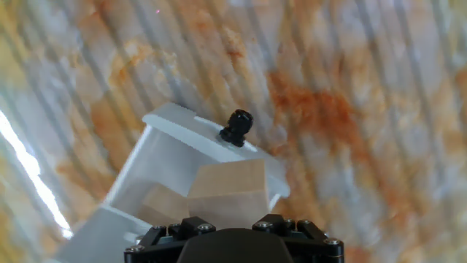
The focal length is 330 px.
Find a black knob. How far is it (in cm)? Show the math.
Position in the image: (236, 126)
Edges: (229, 142), (244, 110)
Apparent size = sqrt((244 - 229)**2 + (142 - 110)**2) = 35 px
True size ~ 3.6 cm
Distance = focal length * true size / apparent size = 330 * 3.6 / 35 = 33.9 cm
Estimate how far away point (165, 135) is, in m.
0.42
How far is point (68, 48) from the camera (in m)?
0.40
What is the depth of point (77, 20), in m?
0.39
